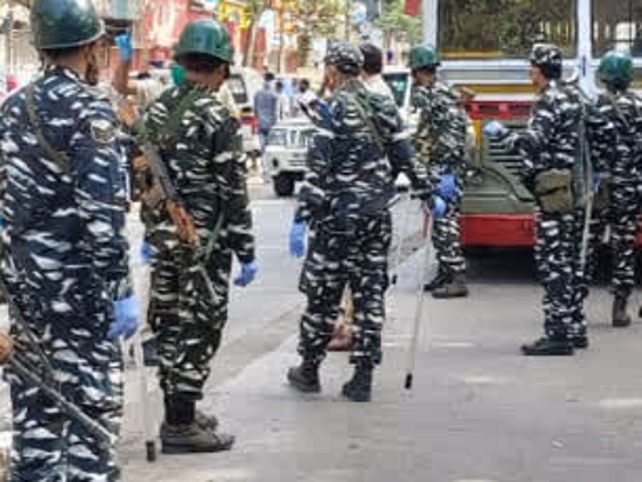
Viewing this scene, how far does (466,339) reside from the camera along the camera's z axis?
34.4 ft

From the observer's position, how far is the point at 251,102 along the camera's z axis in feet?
108

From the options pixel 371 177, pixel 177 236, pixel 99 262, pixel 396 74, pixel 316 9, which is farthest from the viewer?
pixel 316 9

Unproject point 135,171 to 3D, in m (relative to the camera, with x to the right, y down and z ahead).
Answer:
(-0.85, -0.32, 7.15)

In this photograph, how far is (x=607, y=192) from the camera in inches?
434

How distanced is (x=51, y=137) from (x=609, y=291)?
889 cm

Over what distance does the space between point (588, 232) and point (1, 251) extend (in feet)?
19.8

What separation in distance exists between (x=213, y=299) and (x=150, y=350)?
2.38 metres

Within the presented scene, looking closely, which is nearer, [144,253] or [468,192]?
[144,253]

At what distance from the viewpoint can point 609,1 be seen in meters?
12.9

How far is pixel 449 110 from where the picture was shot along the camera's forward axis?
12.1 meters

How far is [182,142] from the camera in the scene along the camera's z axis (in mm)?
6885

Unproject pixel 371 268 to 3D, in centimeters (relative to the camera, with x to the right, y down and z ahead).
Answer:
(27, 14, 837)

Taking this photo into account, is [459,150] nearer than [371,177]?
No

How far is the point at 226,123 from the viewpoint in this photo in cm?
687

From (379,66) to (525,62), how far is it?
2.89 meters

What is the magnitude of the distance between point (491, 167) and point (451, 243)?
0.74 meters

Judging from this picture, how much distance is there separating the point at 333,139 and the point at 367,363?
3.92 feet

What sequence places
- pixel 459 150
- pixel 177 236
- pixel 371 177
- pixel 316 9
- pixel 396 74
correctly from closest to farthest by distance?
pixel 177 236 < pixel 371 177 < pixel 459 150 < pixel 396 74 < pixel 316 9

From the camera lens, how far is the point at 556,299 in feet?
32.7

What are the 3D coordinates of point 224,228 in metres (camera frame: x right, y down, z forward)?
(-0.43, -0.06, 6.97)

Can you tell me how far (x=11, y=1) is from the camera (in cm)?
3370

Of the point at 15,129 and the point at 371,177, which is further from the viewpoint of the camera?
the point at 371,177
